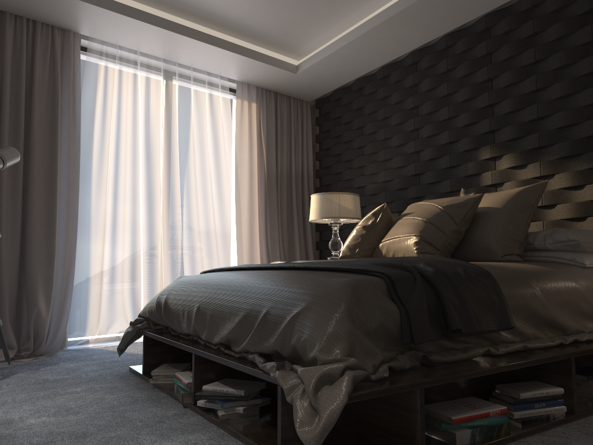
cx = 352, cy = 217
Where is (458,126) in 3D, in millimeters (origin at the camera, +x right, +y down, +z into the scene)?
(843, -719, 4035)

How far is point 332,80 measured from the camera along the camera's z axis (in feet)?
17.0

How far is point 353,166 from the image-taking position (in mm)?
5142

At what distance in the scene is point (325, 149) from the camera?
5.56 meters

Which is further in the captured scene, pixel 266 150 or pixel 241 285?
pixel 266 150

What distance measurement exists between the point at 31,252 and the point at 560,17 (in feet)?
13.1

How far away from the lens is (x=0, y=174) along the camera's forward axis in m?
3.57

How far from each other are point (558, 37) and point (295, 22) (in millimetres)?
2144

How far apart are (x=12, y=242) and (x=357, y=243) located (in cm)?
246

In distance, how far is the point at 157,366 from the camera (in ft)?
9.37

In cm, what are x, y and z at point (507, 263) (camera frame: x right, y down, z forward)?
(76, 23, 249)

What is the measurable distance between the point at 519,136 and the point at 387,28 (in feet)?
4.58

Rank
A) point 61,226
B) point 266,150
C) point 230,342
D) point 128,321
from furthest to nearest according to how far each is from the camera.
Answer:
1. point 266,150
2. point 128,321
3. point 61,226
4. point 230,342

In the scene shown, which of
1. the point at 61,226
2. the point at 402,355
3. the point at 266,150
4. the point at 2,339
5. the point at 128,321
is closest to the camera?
the point at 402,355

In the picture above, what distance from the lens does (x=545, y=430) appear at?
1864 mm

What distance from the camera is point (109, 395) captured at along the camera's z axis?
8.06 feet

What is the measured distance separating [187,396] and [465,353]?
1.22 meters

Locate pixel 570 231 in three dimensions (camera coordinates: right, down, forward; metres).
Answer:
(1.20, 0.08, 2.80)

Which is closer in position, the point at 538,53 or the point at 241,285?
the point at 241,285

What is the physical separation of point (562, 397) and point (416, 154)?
2.77m

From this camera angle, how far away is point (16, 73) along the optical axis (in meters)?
3.77

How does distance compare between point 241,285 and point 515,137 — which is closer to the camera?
point 241,285

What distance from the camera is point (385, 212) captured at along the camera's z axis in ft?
10.2
